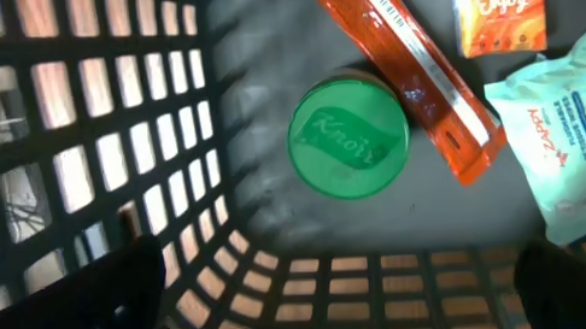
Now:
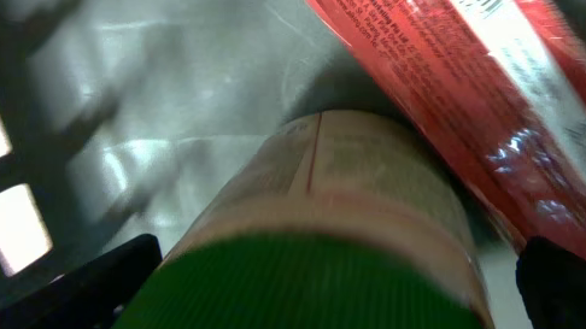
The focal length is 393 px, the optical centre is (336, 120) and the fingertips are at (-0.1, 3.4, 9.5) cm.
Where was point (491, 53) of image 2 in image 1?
[402, 40]
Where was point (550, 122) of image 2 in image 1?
[422, 64]
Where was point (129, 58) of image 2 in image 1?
[255, 50]
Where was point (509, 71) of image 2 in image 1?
[408, 46]
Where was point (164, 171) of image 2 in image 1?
[263, 103]
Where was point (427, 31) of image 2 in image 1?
[380, 35]
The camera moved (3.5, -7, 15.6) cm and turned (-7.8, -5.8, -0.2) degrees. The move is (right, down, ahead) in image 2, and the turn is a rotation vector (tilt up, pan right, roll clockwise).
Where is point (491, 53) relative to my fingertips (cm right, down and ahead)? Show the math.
Match in image 1: (402, 40)
Lens distortion: small
Without the rotation = (402, 40) rotated by (7.8, 5.8, 0.2) degrees = (448, -20)
Disparity in y = -20 - 53 = -73 px
Pixels from centre = -20 - 120 = -140 px
Depth = (focal length · move down - pixels from centre · move ahead) / disparity = (393 · (-7) - (-140) · 15.6) / (-73) = (-2751 - (-2184)) / (-73) = -567 / (-73) = 7.8 cm
Right of the camera = (x - centre x) · depth / focal length = (491 - 336) · 7.8 / 393 = 3.1 cm
Down from the camera = (y - centre y) · depth / focal length = (53 - 120) · 7.8 / 393 = -1.3 cm
From the fingertips = (right, down, depth) - fingertips = (3.1, -1.3, 7.8) - (-0.1, 3.4, 9.5) = (3.2, -4.7, -1.7) cm
Between the fingers? no
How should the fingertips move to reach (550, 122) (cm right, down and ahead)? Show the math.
Match in image 1: (422, 64)
Lens distortion: small
Without the rotation = (422, 64) rotated by (7.8, 5.8, 0.2) degrees = (468, 6)
Disparity in y = 6 - 122 = -116 px
Pixels from centre = 6 - 120 = -114 px
Depth = (focal length · move down - pixels from centre · move ahead) / disparity = (393 · (-7) - (-114) · 15.6) / (-116) = (-2751 - (-1778.4)) / (-116) = -972.6 / (-116) = 8.4 cm
Right of the camera = (x - centre x) · depth / focal length = (550 - 336) · 8.4 / 393 = 4.6 cm
Down from the camera = (y - centre y) · depth / focal length = (122 - 120) · 8.4 / 393 = 0.0 cm
From the fingertips = (right, down, depth) - fingertips = (4.6, 0.0, 8.4) - (-0.1, 3.4, 9.5) = (4.7, -3.4, -1.1) cm
Between the fingers? no
